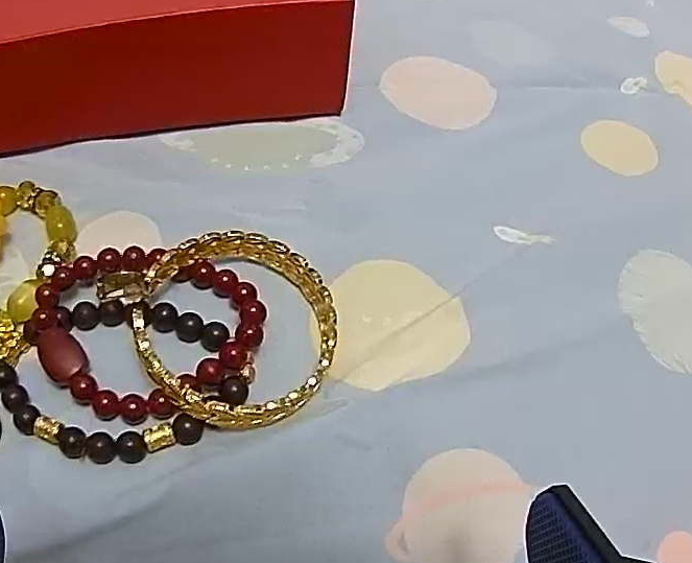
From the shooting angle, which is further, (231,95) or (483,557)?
(231,95)

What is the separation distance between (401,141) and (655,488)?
0.149 metres

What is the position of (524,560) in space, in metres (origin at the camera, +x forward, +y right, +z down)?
(0.151, 0.047, 0.070)

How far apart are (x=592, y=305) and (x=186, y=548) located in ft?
0.471

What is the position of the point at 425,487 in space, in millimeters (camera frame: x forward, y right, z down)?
(161, 21, 53)

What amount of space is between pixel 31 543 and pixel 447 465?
110 millimetres

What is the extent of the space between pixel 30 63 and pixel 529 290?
0.181 metres

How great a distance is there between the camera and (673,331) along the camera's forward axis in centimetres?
19.8

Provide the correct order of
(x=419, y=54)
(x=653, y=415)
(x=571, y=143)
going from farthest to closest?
1. (x=419, y=54)
2. (x=571, y=143)
3. (x=653, y=415)

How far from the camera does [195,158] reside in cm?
22.3

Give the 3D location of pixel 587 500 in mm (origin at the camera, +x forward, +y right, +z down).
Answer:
(162, 67, 58)

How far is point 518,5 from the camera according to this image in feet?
1.031

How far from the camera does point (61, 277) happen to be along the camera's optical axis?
0.588 feet

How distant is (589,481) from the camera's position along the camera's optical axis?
165 mm

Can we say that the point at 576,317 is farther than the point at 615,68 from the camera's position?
No

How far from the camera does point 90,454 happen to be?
0.507ft

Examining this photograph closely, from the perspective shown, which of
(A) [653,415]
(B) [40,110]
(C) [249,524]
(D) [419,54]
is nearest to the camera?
(C) [249,524]

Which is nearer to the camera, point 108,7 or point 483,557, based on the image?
point 483,557

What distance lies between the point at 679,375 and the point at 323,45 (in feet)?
0.528

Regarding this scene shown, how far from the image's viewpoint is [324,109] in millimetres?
237

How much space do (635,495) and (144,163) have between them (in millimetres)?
193

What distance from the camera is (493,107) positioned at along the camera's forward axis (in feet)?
0.843

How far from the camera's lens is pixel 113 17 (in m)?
0.278
